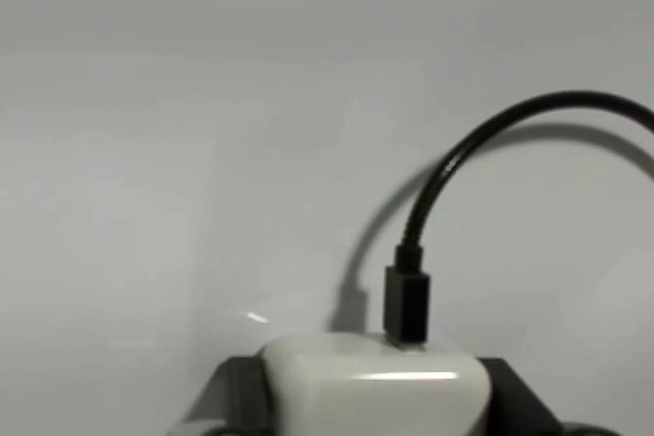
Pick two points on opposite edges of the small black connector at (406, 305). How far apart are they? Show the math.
Real size ≈ 2.1 cm
Endpoints: (404, 345), (409, 249)
Size in the image = sqrt((409 - 404)^2 + (345 - 249)^2) = 96 px
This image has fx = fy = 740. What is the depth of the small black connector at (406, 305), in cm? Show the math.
Distance from the camera = focal length * real size / size in the image = 740 * 2.1 / 96 = 16.2 cm
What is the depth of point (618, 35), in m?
0.19
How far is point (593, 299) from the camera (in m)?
0.20
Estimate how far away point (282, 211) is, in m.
0.17
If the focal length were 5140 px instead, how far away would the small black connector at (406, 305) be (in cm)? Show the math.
Distance from the camera = focal length * real size / size in the image = 5140 * 2.1 / 96 = 112.4 cm
